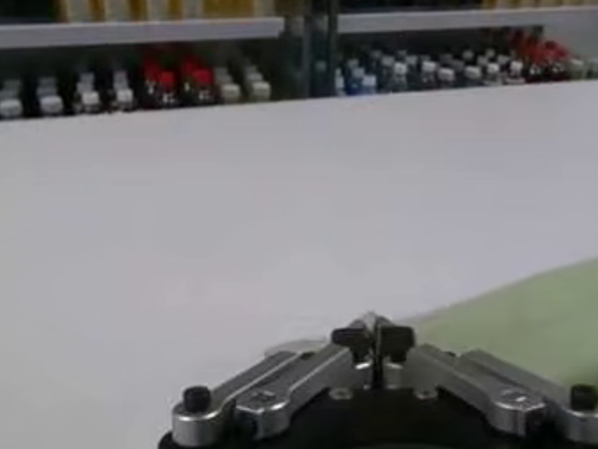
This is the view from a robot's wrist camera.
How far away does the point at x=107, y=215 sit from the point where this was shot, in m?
Close to 0.378 m.

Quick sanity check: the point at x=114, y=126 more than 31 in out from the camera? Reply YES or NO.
NO

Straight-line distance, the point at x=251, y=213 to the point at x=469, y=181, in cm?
Approximately 17.0 cm.

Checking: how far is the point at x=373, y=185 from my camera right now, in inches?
The point at x=373, y=185 sits about 16.9 in away.

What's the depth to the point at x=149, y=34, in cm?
Roughly 114.5 cm from the viewpoint.

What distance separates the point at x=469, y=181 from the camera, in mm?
Depth: 437 mm.

